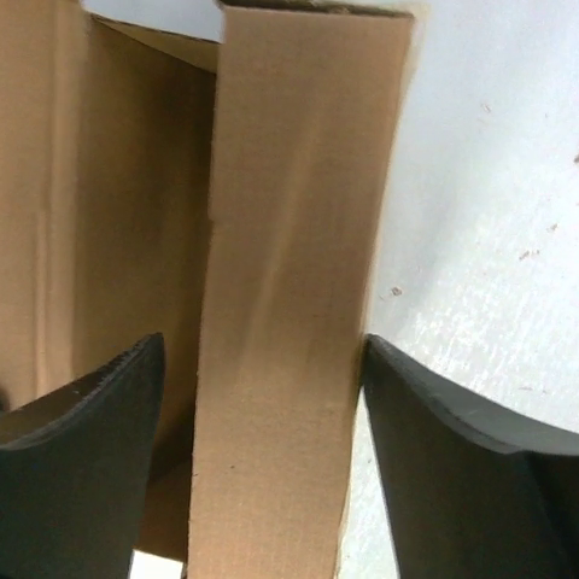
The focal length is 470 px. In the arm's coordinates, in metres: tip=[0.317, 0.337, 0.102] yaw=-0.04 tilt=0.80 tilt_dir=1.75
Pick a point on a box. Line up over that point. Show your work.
Box: at (52, 216)
Spot straight below the gripper: (256, 340)
Offset right in the image: about -0.052 m
Offset up in the image: about 0.039 m
Image right, in the arm's axes = (cos(yaw), sin(yaw)) = (cos(-0.04), sin(-0.04)) = (0.999, -0.040)
Image up, in the arm's axes = (-sin(yaw), cos(yaw)) = (0.040, 0.999)
Move = offset right * image right + offset up * image up = -0.052 * (0.999, -0.040) + 0.039 * (0.040, 0.999) = (-0.050, 0.041) m
Target = tip + move = (0.317, 0.337) + (-0.050, 0.041) = (0.267, 0.378) m
Length of the move = sqrt((-0.050)^2 + 0.041^2) = 0.065 m
Lined up already (within 0.02 m)? 0.065 >= 0.02, so no
